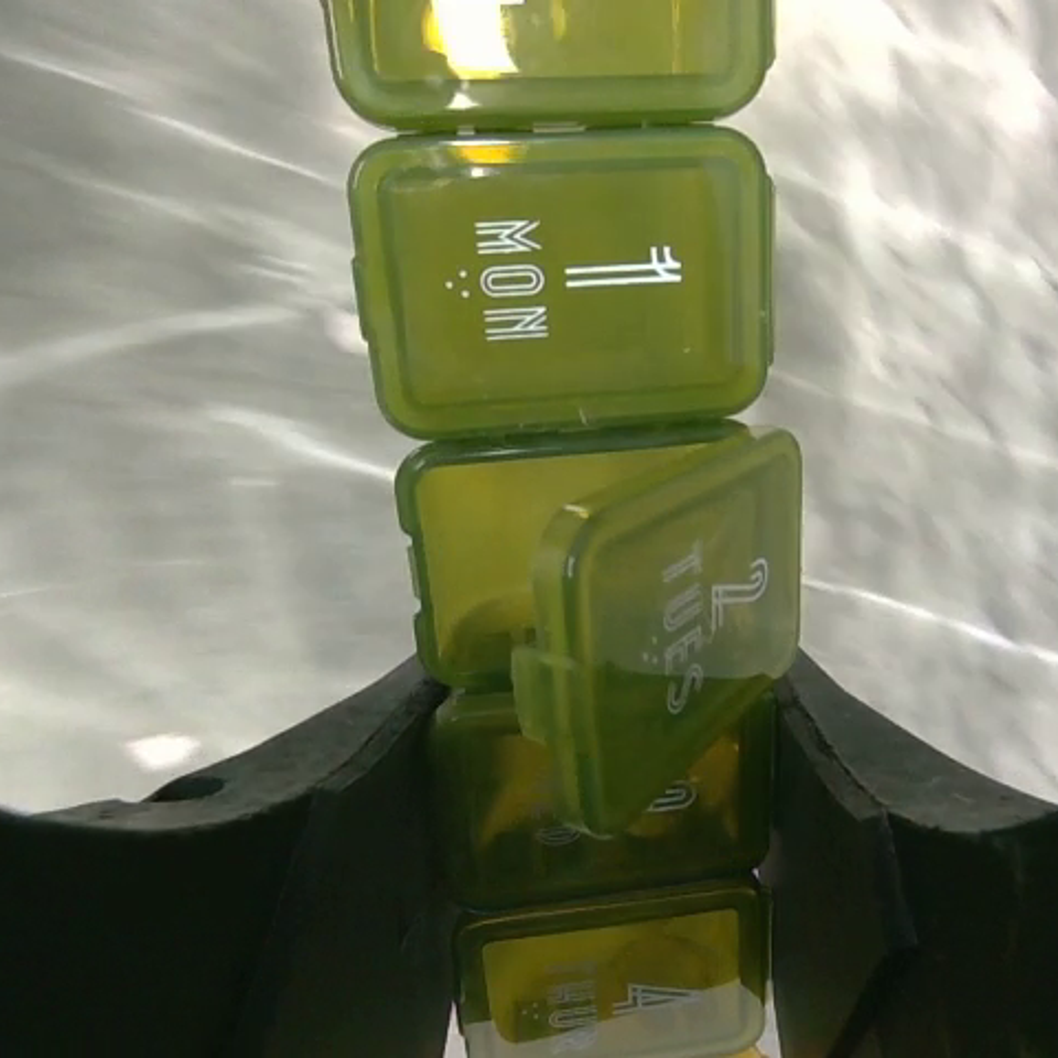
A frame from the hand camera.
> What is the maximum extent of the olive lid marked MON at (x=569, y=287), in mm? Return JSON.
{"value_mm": 40}
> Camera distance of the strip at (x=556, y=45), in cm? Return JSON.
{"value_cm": 7.9}
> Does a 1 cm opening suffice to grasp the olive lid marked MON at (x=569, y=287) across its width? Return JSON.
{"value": false}
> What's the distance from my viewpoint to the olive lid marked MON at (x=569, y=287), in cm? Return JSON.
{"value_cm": 8.4}
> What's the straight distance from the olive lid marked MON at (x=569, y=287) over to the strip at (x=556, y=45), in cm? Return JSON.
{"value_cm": 2.2}
